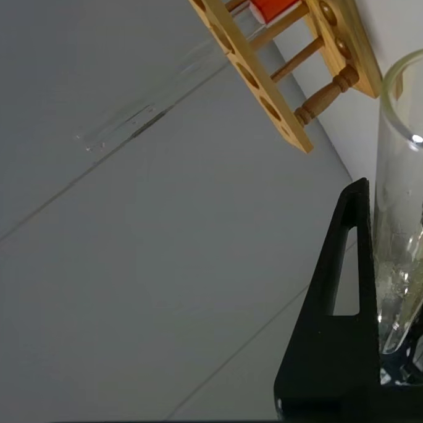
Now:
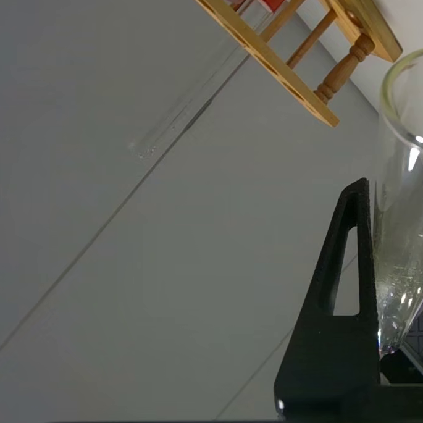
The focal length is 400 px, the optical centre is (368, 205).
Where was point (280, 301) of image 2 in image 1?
[205, 338]
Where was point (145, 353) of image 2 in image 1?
[29, 389]
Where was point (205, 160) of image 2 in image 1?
[150, 172]
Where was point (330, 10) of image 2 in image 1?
[318, 37]
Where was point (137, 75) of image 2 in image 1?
[91, 68]
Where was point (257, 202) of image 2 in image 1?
[200, 226]
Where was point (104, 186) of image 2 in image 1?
[23, 183]
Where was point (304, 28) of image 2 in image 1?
[280, 55]
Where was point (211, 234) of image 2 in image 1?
[141, 254]
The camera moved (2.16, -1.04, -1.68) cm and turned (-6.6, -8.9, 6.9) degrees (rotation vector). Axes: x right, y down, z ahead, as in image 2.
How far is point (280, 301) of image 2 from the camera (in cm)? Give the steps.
Match in image 1: (205, 338)
Lens distortion: small
Without the rotation = (205, 338) rotated by (6.6, 8.9, -6.9) degrees = (290, 297)
Parallax in x = 290 - 280 = 10 px
Pixels from centre = 290 - 368 = -78 px
Depth = (focal length * move right - pixels from centre * move ahead) / parallax = (400 * 2.16 - (-78) * (-1.68)) / 10 = (864 - 131.04) / 10 = 732.96 / 10 = 73.3 cm
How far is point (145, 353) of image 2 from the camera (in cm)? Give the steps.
Match in image 1: (29, 389)
Lens distortion: small
Without the rotation = (29, 389) rotated by (6.6, 8.9, -6.9) degrees = (154, 350)
Parallax in x = 154 - 145 = 9 px, too small to triangulate
Depth by eye ≈ 62.5 cm
